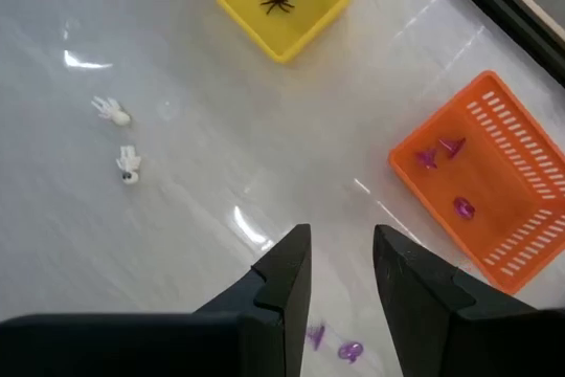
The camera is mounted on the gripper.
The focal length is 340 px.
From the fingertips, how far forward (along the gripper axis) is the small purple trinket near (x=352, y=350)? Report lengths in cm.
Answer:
Around 15.5 cm to go.
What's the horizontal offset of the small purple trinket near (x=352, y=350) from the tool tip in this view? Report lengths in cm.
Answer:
It comes to 2.3 cm to the right.
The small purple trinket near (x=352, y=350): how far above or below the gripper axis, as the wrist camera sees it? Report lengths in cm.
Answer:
20.6 cm down in the tool frame.
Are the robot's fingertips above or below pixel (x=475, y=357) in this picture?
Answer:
The robot's fingertips appear above pixel (x=475, y=357) in the picture.
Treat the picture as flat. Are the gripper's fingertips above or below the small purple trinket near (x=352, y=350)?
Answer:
The gripper's fingertips appear above the small purple trinket near (x=352, y=350) in the picture.
